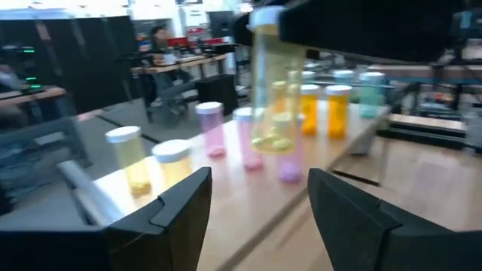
(1) Hey, how wide's the white cap at (171, 150)?
Solution: 1.0 inches, roughly.
(2) Give the depth of the bottle at (279, 56) relative to the camera.
Solution: 3.9 inches.
